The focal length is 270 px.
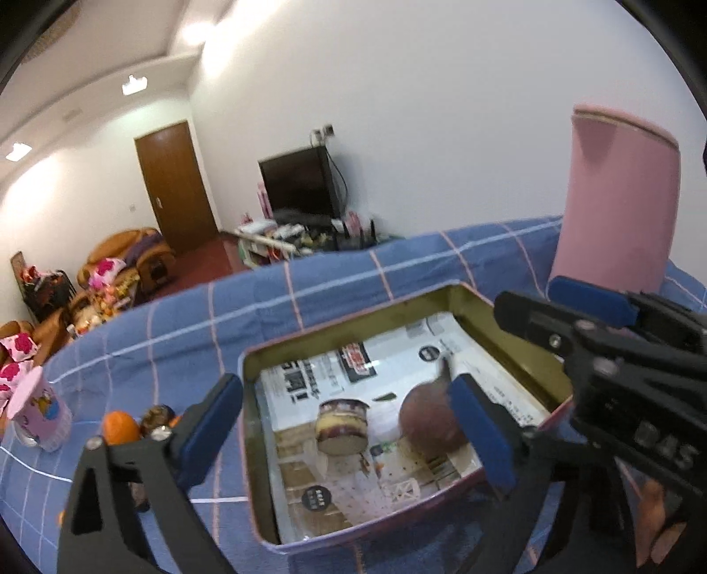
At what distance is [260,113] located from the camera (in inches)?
69.36

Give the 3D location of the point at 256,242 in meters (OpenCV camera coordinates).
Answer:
(-0.700, -0.465, 2.007)

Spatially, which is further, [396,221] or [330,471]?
[396,221]

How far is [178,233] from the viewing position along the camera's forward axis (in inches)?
139.81

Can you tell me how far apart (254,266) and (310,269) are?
7.190 feet

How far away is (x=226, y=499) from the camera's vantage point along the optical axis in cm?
13.8

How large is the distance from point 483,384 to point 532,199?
935 mm

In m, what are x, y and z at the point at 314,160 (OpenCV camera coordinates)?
(-0.173, -0.795, 1.361)

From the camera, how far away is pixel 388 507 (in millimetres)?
126

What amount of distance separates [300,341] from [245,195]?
2.956 metres

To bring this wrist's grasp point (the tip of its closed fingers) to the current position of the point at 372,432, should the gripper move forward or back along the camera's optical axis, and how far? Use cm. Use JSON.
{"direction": "forward", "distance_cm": 4.4}

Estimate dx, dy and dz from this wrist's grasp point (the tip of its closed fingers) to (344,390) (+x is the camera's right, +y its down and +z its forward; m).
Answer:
(-0.001, 0.037, 0.079)

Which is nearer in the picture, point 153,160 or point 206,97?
point 206,97

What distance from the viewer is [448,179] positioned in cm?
101.1

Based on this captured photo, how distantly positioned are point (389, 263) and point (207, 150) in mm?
4039

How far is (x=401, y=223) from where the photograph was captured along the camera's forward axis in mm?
1344

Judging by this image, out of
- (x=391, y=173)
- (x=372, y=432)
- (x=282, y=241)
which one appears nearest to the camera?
(x=372, y=432)

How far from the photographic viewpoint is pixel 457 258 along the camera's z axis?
10.57 inches

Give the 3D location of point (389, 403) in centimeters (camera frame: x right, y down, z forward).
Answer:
(3.3, 7.6, 19.2)

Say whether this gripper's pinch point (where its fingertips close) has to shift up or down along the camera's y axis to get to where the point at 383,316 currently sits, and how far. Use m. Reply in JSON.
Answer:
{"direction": "up", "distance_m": 0.022}

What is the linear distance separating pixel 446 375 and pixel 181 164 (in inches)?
178.97

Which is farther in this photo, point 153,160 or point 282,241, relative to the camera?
point 153,160

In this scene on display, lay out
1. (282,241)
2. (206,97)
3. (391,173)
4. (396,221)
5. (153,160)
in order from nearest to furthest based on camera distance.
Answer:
(391,173) < (396,221) < (282,241) < (206,97) < (153,160)

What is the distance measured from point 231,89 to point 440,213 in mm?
2428

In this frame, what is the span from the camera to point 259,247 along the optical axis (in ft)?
6.607

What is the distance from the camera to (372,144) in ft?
3.970

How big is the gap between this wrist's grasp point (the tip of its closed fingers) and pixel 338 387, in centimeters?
9.0
